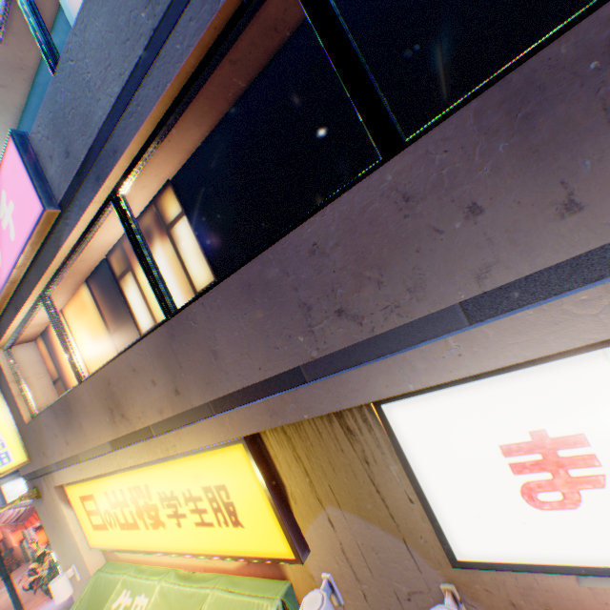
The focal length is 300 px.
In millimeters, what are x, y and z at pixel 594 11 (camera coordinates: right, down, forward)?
(1308, -1325, 1379)

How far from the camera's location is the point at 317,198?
2803 mm

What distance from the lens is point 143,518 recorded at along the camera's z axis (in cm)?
466

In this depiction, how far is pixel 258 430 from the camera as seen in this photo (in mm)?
2836

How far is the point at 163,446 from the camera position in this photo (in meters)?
3.73

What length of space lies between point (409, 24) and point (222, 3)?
134cm

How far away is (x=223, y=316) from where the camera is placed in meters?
2.78

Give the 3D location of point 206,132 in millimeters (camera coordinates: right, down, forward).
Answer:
(-1049, -1839, 3242)

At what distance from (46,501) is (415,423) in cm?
842

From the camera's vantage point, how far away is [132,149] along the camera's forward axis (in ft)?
9.86

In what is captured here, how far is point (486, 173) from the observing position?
160cm

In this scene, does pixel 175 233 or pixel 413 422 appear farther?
pixel 175 233

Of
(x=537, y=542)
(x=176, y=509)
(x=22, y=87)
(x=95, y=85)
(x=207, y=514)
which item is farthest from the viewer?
(x=22, y=87)

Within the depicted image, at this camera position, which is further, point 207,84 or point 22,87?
point 22,87

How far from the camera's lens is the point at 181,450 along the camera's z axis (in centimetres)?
355

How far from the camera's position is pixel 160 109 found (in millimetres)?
2725

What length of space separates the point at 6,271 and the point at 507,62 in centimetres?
665

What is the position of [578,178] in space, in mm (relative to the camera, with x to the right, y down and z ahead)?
(1279, -592, 1429)

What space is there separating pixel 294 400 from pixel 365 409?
59 centimetres

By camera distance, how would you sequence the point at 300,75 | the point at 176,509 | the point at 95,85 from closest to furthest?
the point at 300,75 → the point at 95,85 → the point at 176,509

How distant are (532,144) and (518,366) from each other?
3.92 feet

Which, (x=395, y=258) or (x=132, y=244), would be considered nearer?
(x=395, y=258)

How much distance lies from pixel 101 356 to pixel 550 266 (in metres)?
6.24
